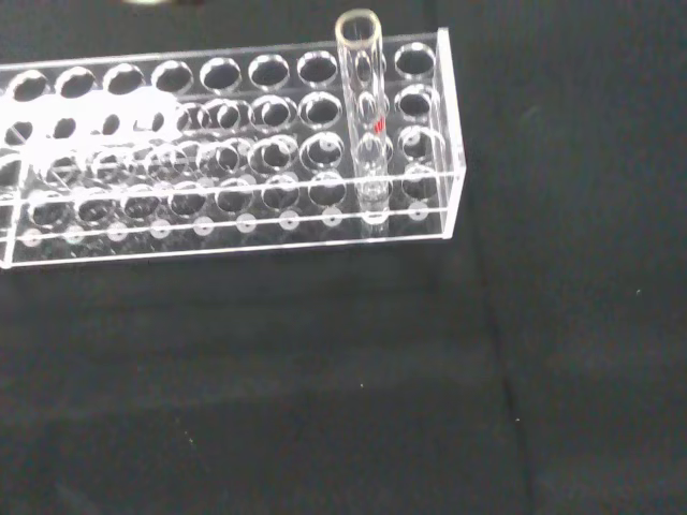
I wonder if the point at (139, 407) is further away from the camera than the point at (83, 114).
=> No.
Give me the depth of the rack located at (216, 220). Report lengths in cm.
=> Approx. 37.6 centimeters.
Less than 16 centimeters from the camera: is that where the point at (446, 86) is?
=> No.
